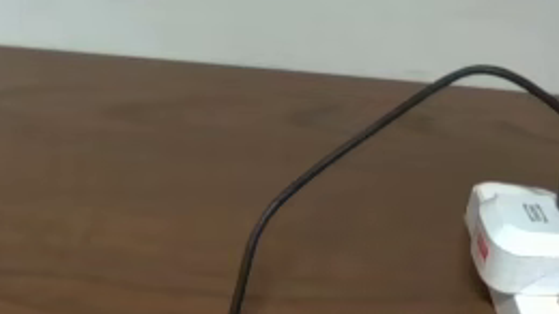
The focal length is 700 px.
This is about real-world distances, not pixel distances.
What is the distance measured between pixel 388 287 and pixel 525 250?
79 millimetres

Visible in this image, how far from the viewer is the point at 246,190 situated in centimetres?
44.4

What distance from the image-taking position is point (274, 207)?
399 millimetres

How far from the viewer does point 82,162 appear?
0.461m

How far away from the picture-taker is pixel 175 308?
1.132 feet

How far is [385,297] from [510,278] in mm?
65

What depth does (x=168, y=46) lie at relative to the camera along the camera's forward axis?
61.5cm

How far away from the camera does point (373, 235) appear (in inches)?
16.12

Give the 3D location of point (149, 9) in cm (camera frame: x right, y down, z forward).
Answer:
(-11.0, -12.5, 59.9)

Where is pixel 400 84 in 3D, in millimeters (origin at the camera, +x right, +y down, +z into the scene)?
(106, -62, 605)

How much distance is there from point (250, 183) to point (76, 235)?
11.6cm

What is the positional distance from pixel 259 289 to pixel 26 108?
10.30 inches

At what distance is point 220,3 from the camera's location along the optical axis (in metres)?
0.594

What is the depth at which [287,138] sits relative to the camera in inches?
20.03

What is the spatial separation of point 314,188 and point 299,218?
0.036 metres

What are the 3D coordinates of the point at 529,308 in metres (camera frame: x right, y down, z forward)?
(0.116, 0.070, 0.319)

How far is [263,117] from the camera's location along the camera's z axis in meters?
0.534
